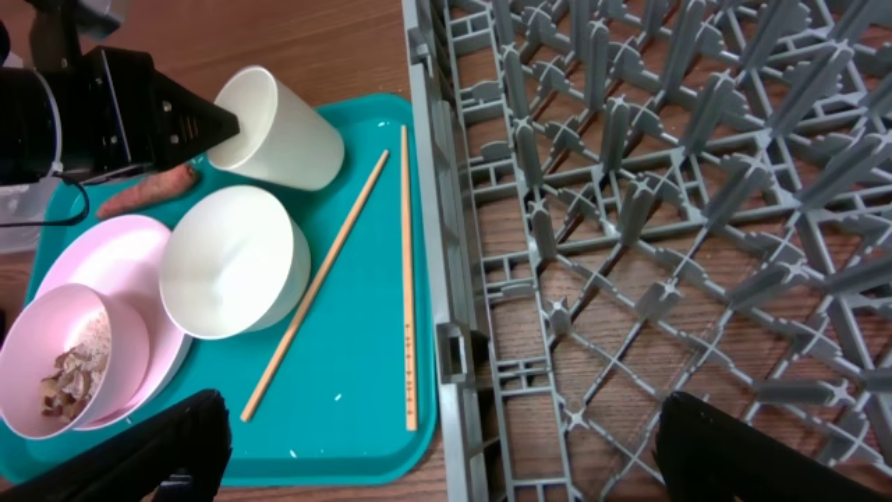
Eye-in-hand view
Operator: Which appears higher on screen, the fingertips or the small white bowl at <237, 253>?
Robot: The small white bowl at <237, 253>.
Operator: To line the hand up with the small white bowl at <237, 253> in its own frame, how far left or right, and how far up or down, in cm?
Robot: Left 17.5 cm, down 9.1 cm.
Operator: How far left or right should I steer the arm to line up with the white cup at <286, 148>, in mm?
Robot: Left 113 mm.
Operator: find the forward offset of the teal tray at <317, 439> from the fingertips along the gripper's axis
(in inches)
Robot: Roughly 6.6 in.
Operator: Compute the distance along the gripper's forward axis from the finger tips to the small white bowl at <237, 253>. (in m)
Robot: Roughly 0.273 m.
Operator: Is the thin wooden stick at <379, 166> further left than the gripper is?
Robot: Yep.
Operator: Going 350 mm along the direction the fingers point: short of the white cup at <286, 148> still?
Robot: Nope.
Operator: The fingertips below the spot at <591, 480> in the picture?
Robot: Nope.
